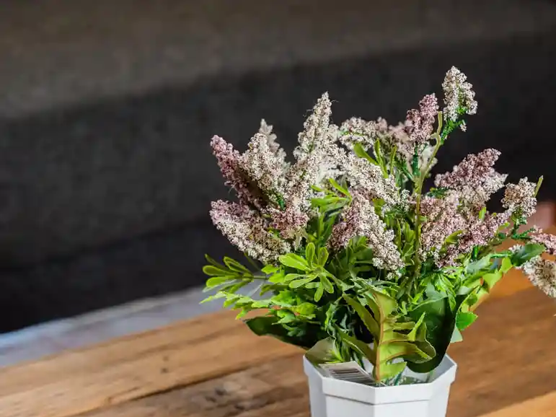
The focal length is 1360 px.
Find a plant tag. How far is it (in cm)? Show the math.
Location: (348, 373)
Endpoints: (320, 366), (376, 382)
Size in the image = sqrt((376 - 320)^2 + (382 - 366)^2) = 58 px
Real size ≈ 3.5 cm
Depth = focal length * real size / size in the image = 1360 * 3.5 / 58 = 82.1 cm
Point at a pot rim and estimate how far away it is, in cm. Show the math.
Location: (384, 392)
Endpoints: (311, 384), (453, 379)
Size in the image = sqrt((453 - 311)^2 + (384 - 379)^2) = 142 px
Real size ≈ 8.5 cm
Depth = focal length * real size / size in the image = 1360 * 8.5 / 142 = 81.4 cm
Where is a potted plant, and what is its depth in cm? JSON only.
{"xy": [377, 275], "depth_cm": 81.8}
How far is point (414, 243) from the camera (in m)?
0.787
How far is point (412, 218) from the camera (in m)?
0.795
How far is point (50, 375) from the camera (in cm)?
102.2
